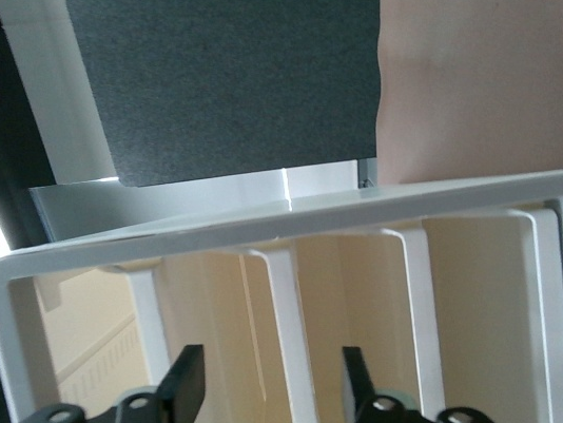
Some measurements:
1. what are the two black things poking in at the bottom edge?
gripper fingers
2. How far does the camera sit from the white strip at x=288, y=328?
19.9 centimeters
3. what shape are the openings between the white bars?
They're roughly rectangular, with some rounded corners.
4. Of the spot at pixel x=432, y=312 and the point at x=472, y=306, is the latter farther from the camera?
yes
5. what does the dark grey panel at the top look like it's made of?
It looks like felt or a similar fabric.
